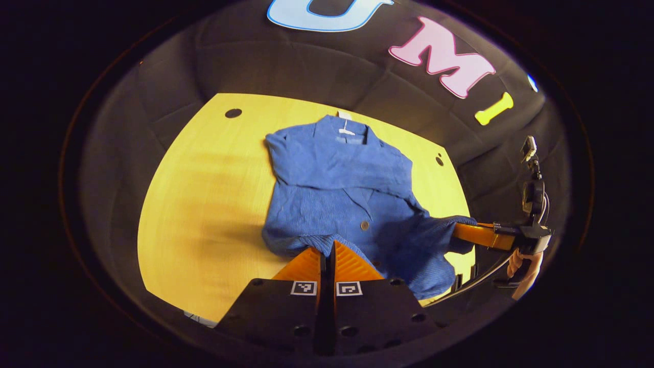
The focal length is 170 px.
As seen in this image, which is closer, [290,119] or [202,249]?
[202,249]

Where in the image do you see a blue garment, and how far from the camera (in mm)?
(337, 194), 369 mm

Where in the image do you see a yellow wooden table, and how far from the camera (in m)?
(199, 204), 0.271 m

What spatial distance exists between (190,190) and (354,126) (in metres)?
0.523

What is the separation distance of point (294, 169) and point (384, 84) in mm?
448

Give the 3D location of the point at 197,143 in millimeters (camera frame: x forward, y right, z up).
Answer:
(336, -361, 135)

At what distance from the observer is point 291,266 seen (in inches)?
4.00

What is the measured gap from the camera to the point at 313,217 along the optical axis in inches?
12.60

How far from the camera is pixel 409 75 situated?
366mm

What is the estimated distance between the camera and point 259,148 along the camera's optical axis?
39.2cm

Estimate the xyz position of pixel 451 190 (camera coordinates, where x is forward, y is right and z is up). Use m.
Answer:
(0.556, 0.537, -0.018)

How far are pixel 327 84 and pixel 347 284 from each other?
58.6cm

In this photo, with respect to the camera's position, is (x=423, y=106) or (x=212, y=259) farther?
(x=423, y=106)

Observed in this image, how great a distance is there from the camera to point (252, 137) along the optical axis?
0.405 m

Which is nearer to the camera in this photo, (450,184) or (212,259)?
(212,259)

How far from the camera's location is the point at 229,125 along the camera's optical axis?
39.8 cm

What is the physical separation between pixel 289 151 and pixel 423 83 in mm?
523

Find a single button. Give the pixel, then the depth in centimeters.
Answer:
(365,225), 33.7 centimeters

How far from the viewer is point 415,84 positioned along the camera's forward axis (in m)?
0.395

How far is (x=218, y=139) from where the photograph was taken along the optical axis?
36.3 cm
